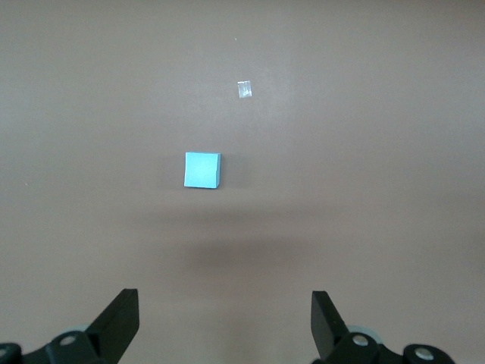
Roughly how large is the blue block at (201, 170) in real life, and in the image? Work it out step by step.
Physical size ≈ 6.4 cm
Edge pixels: (201, 187), (203, 153)
Size in pixels = √((203 - 201)² + (187 - 153)²) = 34 px
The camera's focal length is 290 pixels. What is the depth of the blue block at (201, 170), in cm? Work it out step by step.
Distance = focal length × physical size / size in pixels = 290 × 6.4 / 34 = 54.6 cm
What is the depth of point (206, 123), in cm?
57.2
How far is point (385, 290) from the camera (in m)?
0.629
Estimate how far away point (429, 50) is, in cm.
55.5
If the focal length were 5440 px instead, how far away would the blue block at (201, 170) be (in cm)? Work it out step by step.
Distance = focal length × physical size / size in pixels = 5440 × 6.4 / 34 = 1024.0 cm
